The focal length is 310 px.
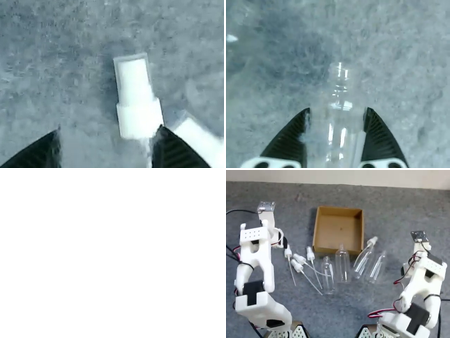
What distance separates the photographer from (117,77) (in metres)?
0.16

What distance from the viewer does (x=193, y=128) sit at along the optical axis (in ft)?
0.54

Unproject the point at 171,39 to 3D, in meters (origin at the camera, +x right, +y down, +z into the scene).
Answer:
(0.030, -0.022, 0.164)

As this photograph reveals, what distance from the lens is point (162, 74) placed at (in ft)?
0.55

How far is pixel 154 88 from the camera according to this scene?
0.17m

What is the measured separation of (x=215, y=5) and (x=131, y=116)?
0.07 meters

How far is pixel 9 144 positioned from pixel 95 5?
0.09 metres

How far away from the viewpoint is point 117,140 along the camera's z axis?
174 millimetres

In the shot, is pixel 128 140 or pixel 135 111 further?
pixel 128 140

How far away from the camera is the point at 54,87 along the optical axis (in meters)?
0.17

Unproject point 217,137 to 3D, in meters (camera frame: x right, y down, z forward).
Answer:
(0.056, 0.029, 0.175)

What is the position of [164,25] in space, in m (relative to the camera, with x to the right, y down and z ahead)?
(0.026, -0.029, 0.162)

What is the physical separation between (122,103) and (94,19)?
4.5 cm

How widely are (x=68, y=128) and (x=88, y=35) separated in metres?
0.05

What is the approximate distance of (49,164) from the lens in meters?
0.12

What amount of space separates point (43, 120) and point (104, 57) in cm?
4.9

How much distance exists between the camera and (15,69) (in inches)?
6.42

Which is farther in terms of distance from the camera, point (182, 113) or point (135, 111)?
point (182, 113)

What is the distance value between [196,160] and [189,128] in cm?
5.4

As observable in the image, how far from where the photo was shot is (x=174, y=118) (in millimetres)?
173
